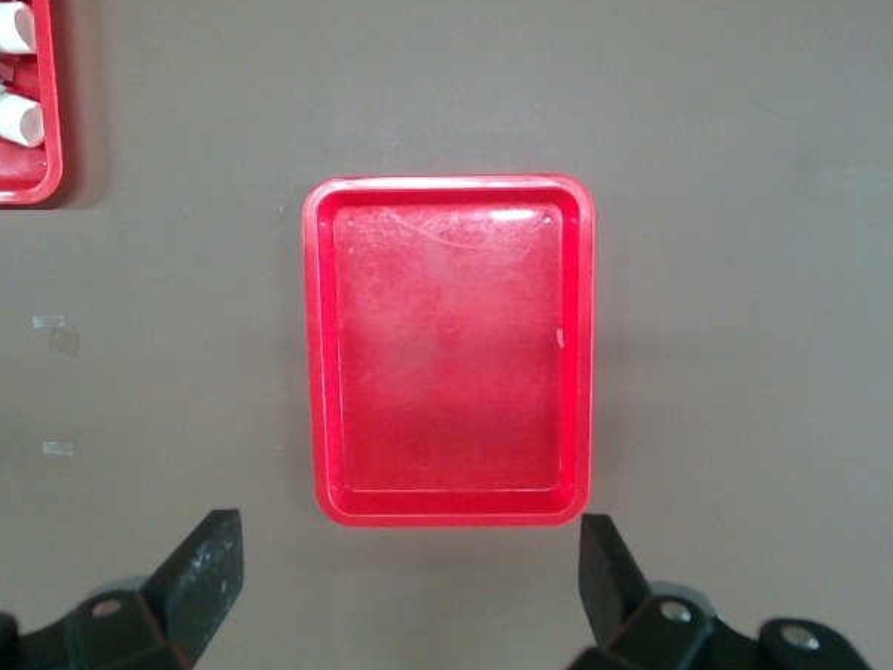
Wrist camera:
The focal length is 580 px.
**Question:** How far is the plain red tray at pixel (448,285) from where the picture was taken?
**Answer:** about 55.9 cm

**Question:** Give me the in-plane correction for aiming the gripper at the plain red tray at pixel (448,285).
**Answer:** right by 0.9 cm, up by 4.4 cm

